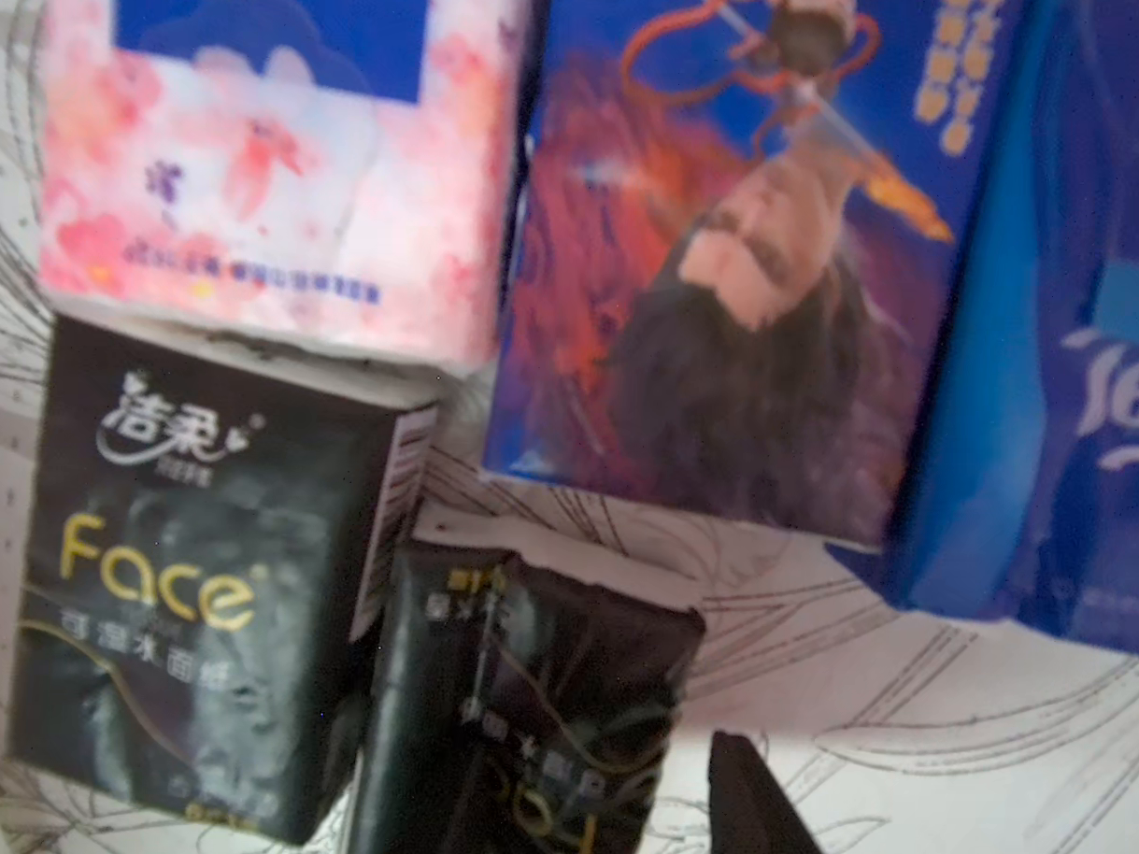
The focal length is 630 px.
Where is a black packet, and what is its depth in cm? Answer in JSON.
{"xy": [227, 461], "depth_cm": 8.1}
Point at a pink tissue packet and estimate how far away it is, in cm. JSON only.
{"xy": [290, 40], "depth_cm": 6.7}
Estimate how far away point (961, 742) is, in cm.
11.1
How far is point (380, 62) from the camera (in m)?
0.067
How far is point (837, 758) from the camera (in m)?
0.112
